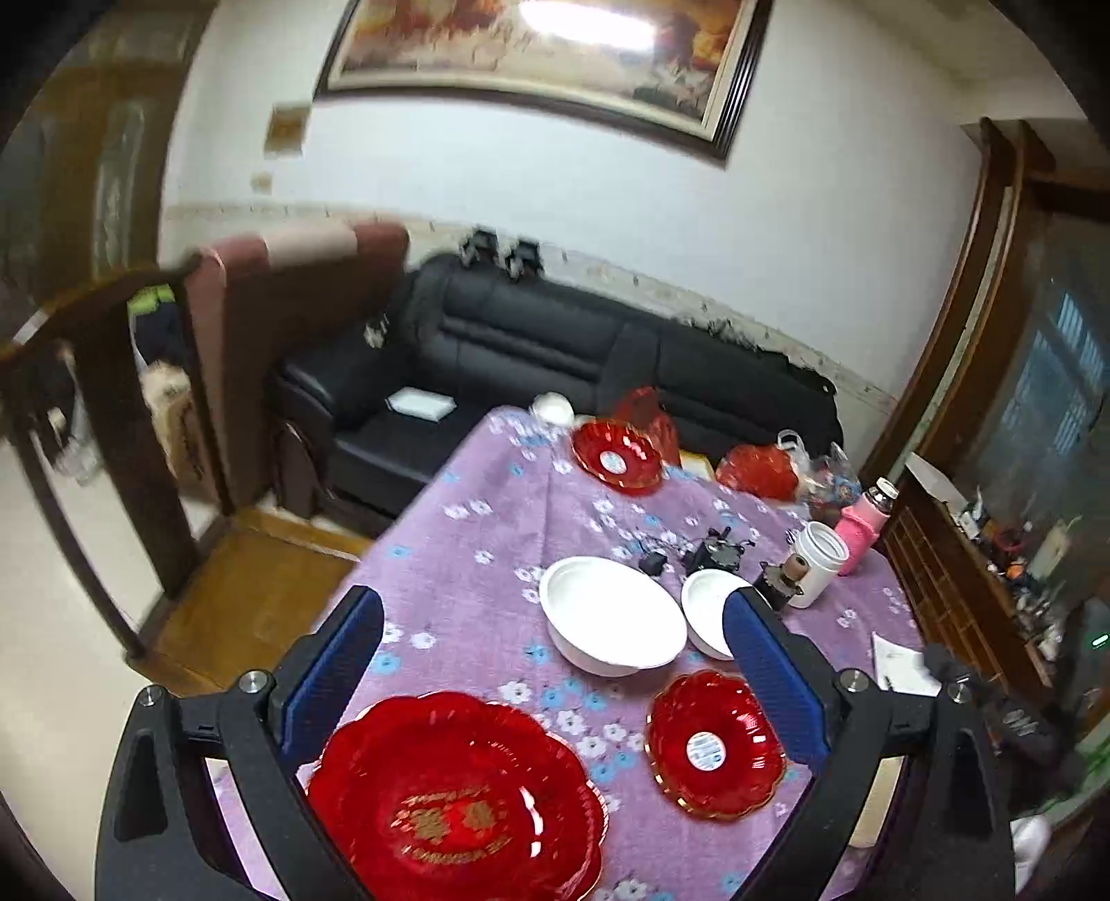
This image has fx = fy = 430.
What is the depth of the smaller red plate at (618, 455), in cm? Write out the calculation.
Physical span: about 16.5 cm
Opposite edges: (575, 430), (660, 480)
Apparent span = sqrt((660 - 575)^2 + (480 - 430)^2) = 99 px
Distance = focal length * physical span / apparent span = 430 * 16.5 / 99 = 71.7 cm
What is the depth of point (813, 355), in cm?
155.2
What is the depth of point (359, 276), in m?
1.335
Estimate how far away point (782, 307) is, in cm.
148.9
